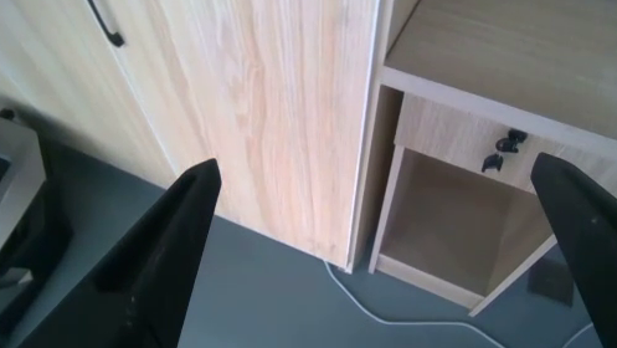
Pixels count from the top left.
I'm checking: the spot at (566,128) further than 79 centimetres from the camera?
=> no
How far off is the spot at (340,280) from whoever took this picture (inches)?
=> about 40.9 inches
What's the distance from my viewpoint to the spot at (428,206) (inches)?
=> about 39.3 inches
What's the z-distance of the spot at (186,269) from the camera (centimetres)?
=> about 10.3 centimetres
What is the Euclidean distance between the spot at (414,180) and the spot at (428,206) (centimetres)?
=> about 8.1 centimetres
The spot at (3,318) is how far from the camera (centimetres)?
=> about 93.0 centimetres
